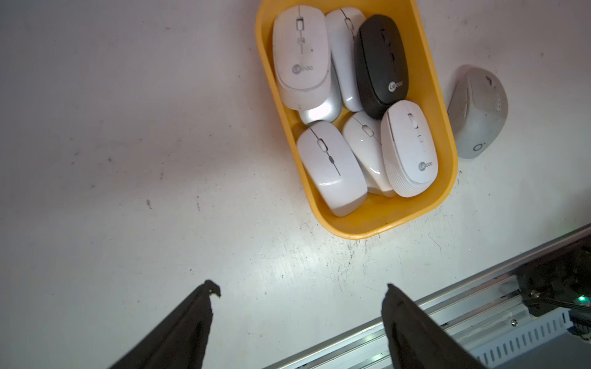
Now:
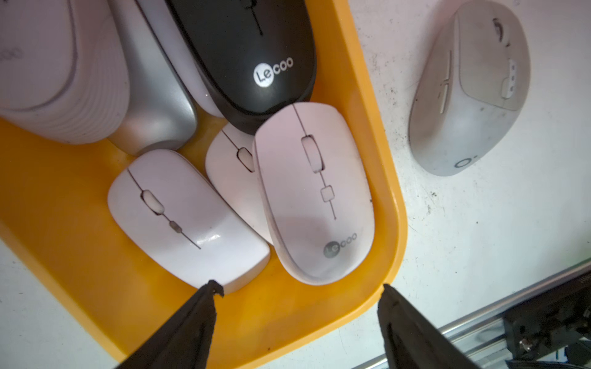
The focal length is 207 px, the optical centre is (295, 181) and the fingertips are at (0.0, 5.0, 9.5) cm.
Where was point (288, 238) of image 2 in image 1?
[402, 157]
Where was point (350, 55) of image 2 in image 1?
[431, 75]
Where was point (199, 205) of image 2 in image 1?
[343, 150]
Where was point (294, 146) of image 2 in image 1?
[405, 116]
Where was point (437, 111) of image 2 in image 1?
[462, 116]
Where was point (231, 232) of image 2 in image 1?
[354, 169]
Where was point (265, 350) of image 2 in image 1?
[384, 224]
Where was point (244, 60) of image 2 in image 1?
[386, 79]
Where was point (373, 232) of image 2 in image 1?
[437, 169]
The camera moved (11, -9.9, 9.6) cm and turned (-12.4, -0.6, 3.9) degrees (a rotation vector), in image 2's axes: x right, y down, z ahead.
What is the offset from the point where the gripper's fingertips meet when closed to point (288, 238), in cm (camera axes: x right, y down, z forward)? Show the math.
Match in image 1: (402, 157)
Lens distortion: small
With the camera's turn undone = (402, 157) rotated by (12.4, 0.6, -3.9) degrees = (407, 101)
Parallax in y = 101 − 238 = -137 px
Pixels from centre = 101 − 181 = -80 px
Depth = (focal length × move down − pixels from centre × move ahead) ÷ parallax = (207 × (-9.9) − (-80) × 9.6) ÷ (-137) = (-2049.3 − (-768)) ÷ (-137) = -1281.3 ÷ (-137) = 9.4 cm
Right of the camera ≈ -0.3 cm
Down from the camera ≈ 2.4 cm
Offset = (right, down, depth) − fingertips = (-0.3, 2.4, 9.4) − (0.0, 5.0, 9.5) = (-0.3, -2.6, -0.1) cm
Would the fingertips close on that exact spot? no
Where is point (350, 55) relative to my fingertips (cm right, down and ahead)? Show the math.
Match in image 1: (431, 75)
Lens distortion: small
With the camera's turn undone = (431, 75) rotated by (12.4, 0.6, -3.9) degrees = (446, -2)
Parallax in x = 446 − 350 = 96 px
Pixels from centre = 446 − 295 = 151 px
Depth = (focal length × move right − pixels from centre × move ahead) ÷ parallax = (207 × 11 − 151 × 9.6) ÷ 96 = (2277 − 1449.6) ÷ 96 = 827.4 ÷ 96 = 8.6 cm
Right of the camera ≈ 2.3 cm
Down from the camera ≈ -4.9 cm
Offset = (right, down, depth) − fingertips = (2.3, -4.9, 8.6) − (0.0, 5.0, 9.5) = (2.3, -9.9, -0.9) cm
Would the fingertips close on that exact spot? no
